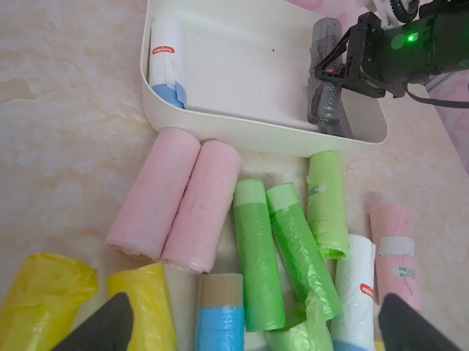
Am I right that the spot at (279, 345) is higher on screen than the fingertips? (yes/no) no
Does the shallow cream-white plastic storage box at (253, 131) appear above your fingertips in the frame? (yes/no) yes
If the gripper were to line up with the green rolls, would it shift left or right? right
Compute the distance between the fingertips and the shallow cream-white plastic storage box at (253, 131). 22.8 centimetres
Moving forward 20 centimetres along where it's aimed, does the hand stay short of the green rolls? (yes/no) no
